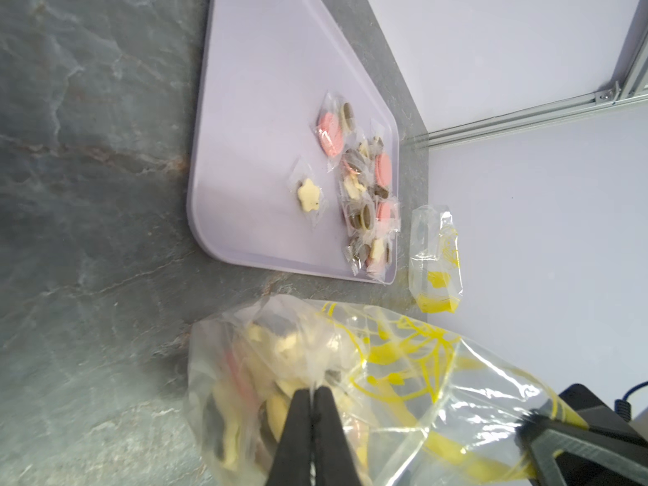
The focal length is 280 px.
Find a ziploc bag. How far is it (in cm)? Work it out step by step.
Location: (433, 269)
Edge pixels: (435, 206), (435, 312)
Size in the image = 312 - 206 = 106 px
Physical size ≈ 18.9 cm
Depth = focal length × physical size / size in the image = 280 × 18.9 / 106 = 49.9 cm
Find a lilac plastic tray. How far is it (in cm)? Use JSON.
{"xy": [281, 56], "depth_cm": 25.4}
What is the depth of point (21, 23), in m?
0.120
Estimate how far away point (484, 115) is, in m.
0.720
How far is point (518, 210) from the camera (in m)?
0.686
